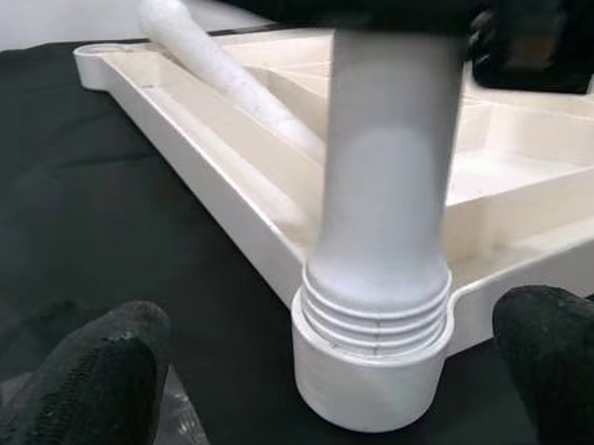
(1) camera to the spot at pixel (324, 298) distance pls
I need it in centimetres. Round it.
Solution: 16 cm
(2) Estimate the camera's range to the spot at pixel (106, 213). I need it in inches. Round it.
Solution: 13 in
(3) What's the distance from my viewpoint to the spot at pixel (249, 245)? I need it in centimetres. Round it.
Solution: 26 cm
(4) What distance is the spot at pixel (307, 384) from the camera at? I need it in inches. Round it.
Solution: 7 in
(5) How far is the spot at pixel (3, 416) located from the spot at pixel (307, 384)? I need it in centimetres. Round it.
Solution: 13 cm
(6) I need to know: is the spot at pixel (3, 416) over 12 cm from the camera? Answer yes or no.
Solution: No
